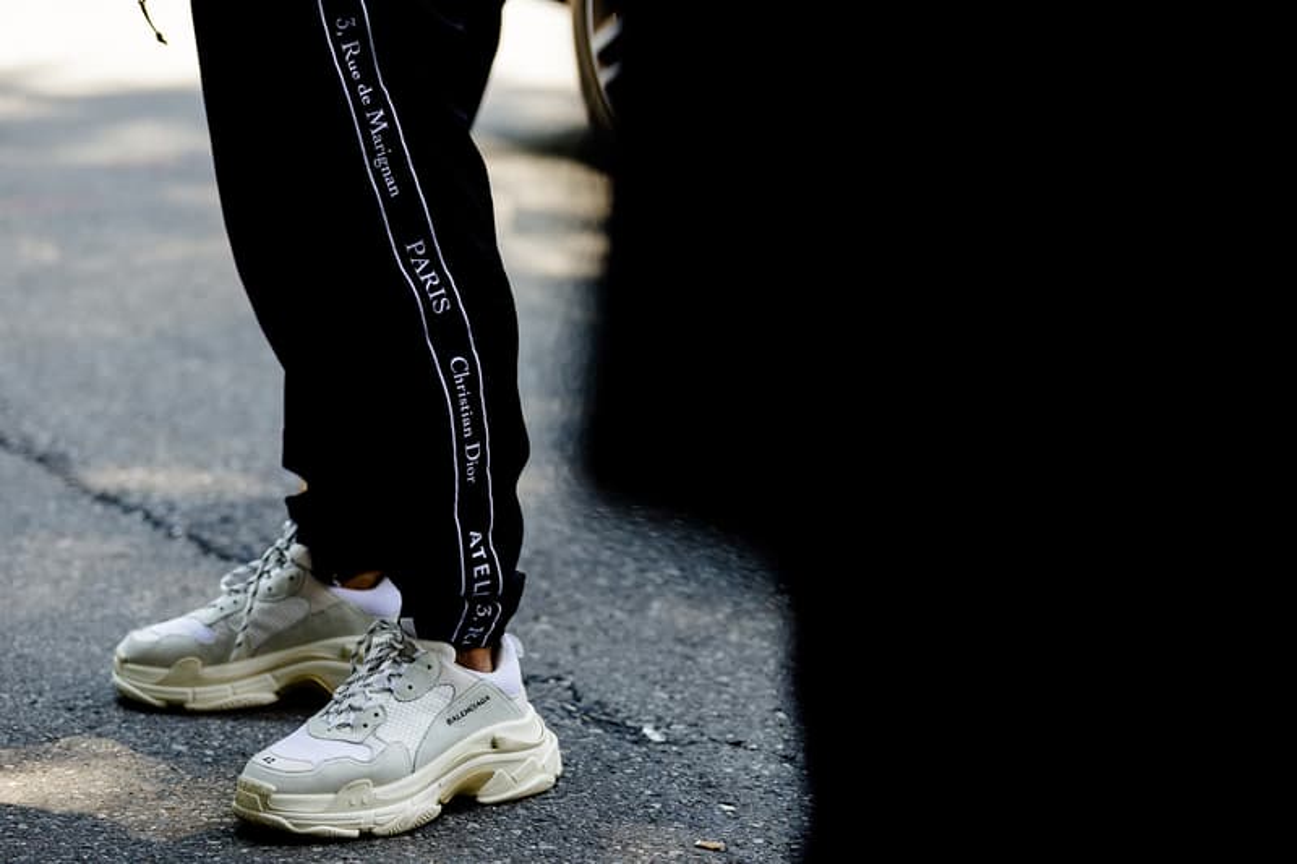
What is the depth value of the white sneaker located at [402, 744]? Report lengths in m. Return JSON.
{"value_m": 2.43}

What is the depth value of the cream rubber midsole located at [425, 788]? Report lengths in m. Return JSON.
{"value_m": 2.43}

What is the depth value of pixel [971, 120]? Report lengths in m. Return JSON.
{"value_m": 1.51}

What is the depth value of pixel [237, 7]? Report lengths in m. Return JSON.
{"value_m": 2.30}

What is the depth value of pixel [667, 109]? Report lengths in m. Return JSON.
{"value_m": 1.55}

